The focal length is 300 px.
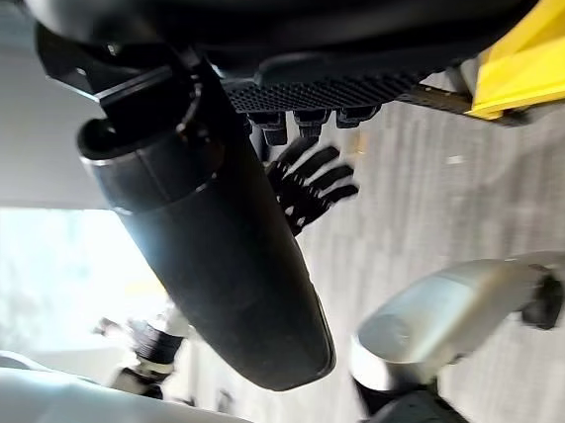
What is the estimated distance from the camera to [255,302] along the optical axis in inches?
2.92

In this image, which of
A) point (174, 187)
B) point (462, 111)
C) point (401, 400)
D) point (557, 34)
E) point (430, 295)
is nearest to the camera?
point (174, 187)

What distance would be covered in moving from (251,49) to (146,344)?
0.464 meters

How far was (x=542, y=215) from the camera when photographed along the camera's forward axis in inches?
27.89

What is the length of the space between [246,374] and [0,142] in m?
2.328

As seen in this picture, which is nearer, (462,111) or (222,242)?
(222,242)

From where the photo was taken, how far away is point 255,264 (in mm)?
69

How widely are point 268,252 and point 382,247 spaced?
1.201m

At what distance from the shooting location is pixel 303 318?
8.5 cm

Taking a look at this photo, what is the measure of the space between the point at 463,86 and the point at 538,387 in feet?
2.382

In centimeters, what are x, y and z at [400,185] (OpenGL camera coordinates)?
(44.4, 10.1, -112.8)

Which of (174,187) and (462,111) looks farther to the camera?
(462,111)

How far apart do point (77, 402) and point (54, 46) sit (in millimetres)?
313

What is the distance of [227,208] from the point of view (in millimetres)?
62

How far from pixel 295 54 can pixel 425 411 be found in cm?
35.0

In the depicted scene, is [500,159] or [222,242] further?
[500,159]

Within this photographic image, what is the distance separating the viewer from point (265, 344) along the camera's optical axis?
0.082 m

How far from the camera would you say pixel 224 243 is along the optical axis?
65 mm

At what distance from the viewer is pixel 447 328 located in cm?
32.4

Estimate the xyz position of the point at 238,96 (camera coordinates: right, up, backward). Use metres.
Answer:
(-0.012, 0.032, -0.083)

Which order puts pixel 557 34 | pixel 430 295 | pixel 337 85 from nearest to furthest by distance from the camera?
pixel 337 85 < pixel 430 295 < pixel 557 34

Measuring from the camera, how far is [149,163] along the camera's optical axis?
54mm

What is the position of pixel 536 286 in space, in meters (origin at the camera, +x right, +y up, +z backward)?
(0.365, -0.107, -0.426)
